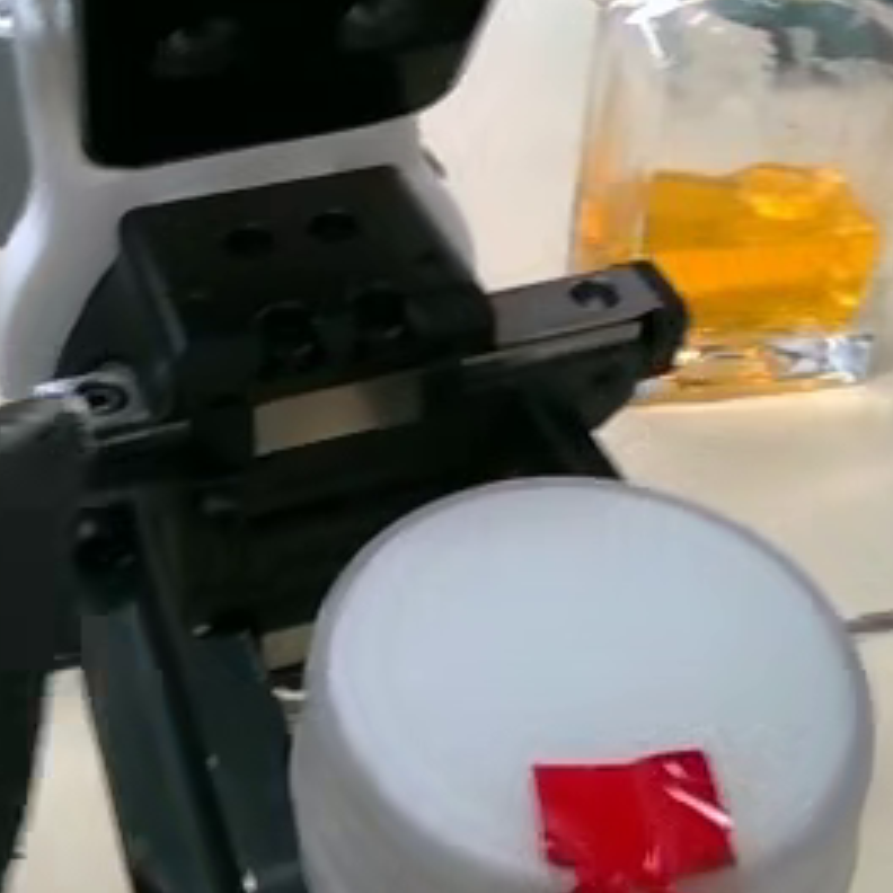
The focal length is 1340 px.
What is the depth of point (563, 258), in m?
0.49
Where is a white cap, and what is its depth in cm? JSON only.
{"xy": [539, 624], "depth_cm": 9.3}
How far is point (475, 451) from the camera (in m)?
0.15
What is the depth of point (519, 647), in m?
0.09
